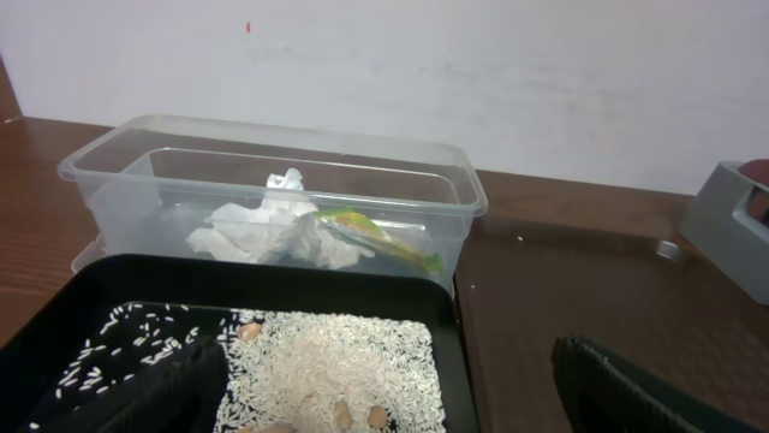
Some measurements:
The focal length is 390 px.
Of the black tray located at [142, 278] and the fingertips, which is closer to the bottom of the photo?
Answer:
The fingertips are nearer the bottom of the photo than the black tray located at [142, 278].
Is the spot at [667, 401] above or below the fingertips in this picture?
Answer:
The spot at [667, 401] appears below the fingertips in the picture.
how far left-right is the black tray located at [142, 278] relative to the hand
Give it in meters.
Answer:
To line the gripper up with the black tray, it needs to move 0.188 m to the left.
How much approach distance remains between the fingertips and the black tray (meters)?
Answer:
Only counting the approach direction, the black tray is forward of the fingertip plane by 0.176 m.
